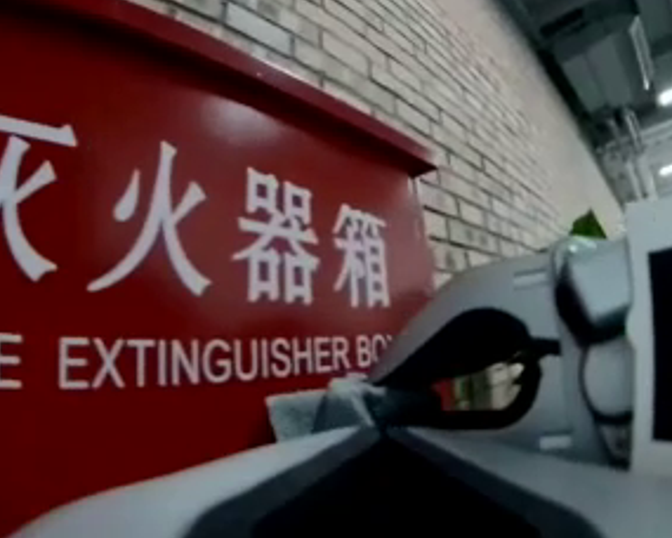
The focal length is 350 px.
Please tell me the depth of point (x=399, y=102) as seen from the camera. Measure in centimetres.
67.0 centimetres from the camera.

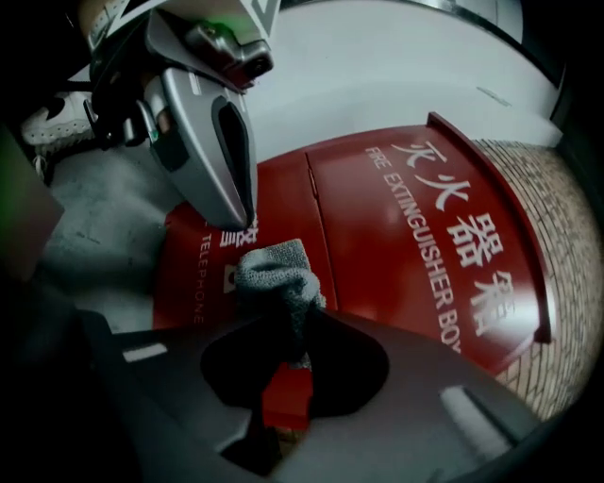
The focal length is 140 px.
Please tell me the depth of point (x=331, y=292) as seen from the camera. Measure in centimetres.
10.8 centimetres from the camera.

